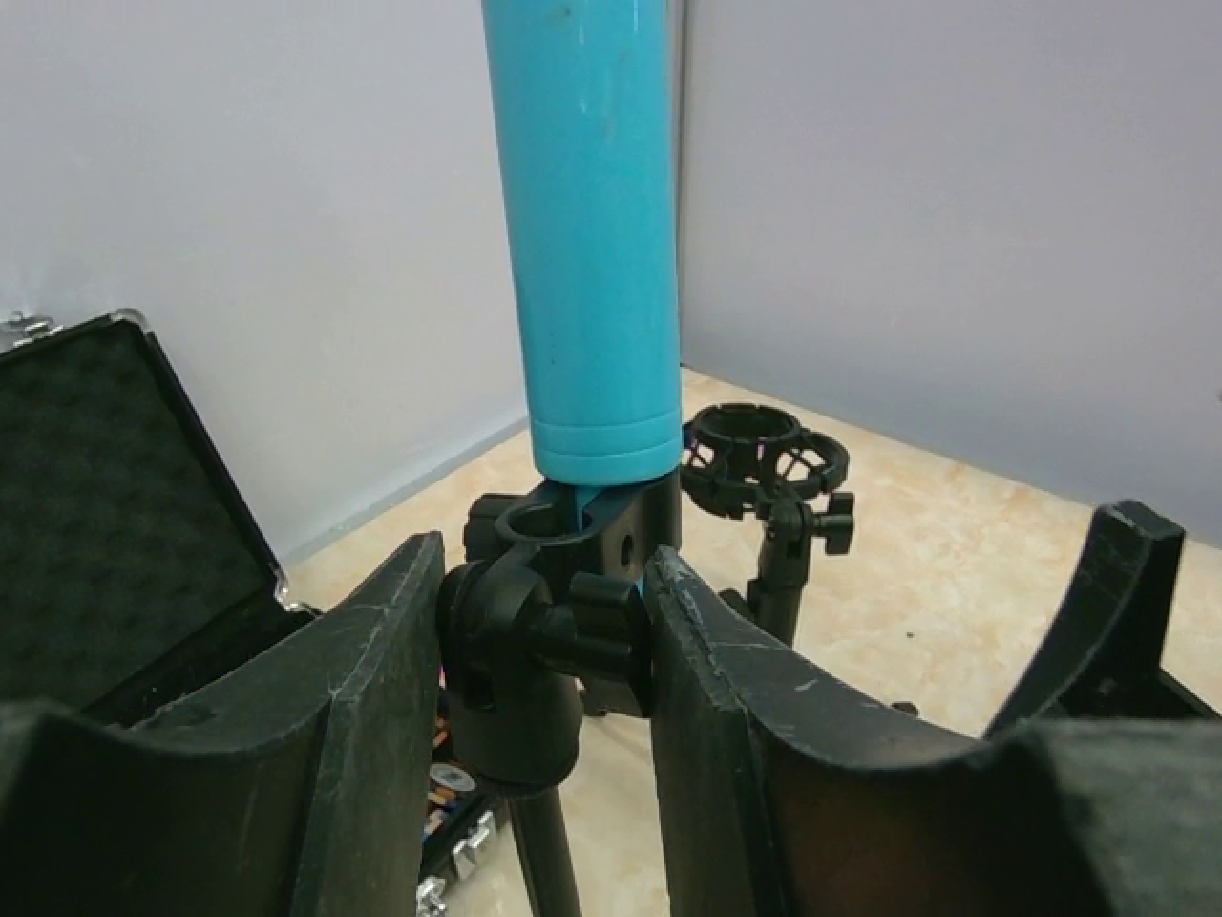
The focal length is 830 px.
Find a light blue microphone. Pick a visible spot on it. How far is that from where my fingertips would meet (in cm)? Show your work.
Where the fingertips would meet: pixel (540, 566), depth ≈ 14.9 cm
Light blue microphone: pixel (575, 52), depth ≈ 13.2 cm
Ahead = object depth − fingertip depth = 13.2 − 14.9 = -1.7 cm
Right of the fingertips ≈ 0.6 cm
Down from the fingertips ≈ -8.5 cm
Straight-line distance = √(ahead² + right² + down²) = √((-1.7)² + 0.6² + (-8.5)²) = 8.7 cm
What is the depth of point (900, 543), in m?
0.618
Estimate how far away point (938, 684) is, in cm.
50.6
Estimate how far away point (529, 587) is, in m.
0.132
